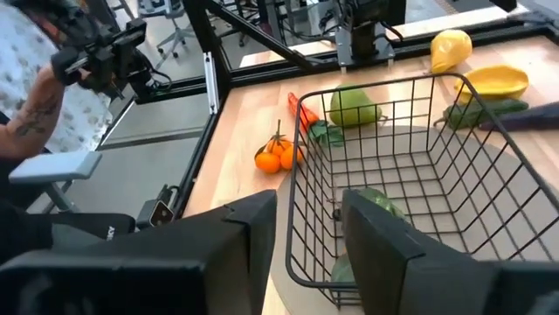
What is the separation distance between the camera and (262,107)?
0.655m

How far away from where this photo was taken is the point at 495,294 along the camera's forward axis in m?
0.037

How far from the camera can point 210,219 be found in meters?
0.063

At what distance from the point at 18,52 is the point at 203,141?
1.845 meters

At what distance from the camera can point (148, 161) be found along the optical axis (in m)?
1.871

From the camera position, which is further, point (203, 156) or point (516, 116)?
point (203, 156)

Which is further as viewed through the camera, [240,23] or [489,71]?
[240,23]

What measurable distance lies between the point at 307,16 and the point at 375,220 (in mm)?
2771

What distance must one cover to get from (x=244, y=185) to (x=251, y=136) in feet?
0.431

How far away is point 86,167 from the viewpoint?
0.739 metres

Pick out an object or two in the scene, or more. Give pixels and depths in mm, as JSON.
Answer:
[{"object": "person", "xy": [36, 52], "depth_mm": 1779}]

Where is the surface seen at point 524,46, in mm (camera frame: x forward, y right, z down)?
(578, 499, -221)

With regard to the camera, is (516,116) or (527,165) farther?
(516,116)

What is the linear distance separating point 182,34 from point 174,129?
1.499 m

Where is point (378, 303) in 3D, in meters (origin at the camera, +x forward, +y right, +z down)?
(0.073, 0.026, 0.038)

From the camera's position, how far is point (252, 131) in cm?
60.0

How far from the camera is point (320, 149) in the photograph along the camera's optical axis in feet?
1.595

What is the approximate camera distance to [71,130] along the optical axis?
1.929 meters
